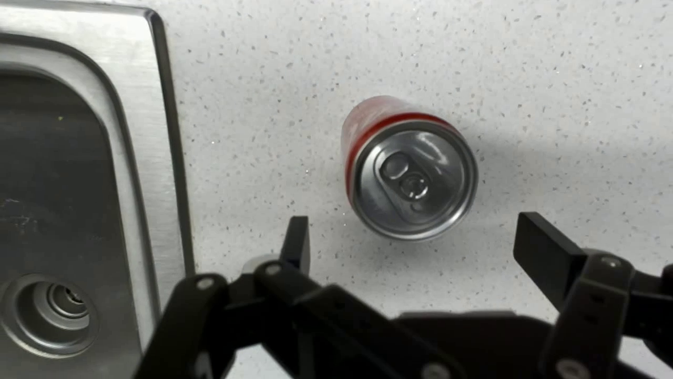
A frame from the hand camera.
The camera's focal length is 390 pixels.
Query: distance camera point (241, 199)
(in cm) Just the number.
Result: 28.3
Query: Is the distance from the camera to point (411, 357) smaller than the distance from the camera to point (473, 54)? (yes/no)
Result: Yes.
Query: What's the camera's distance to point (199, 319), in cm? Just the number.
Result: 9.4
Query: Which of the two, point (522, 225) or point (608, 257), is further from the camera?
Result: point (522, 225)
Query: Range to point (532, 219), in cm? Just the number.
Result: 15.0
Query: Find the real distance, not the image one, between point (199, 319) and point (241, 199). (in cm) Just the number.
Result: 19.5
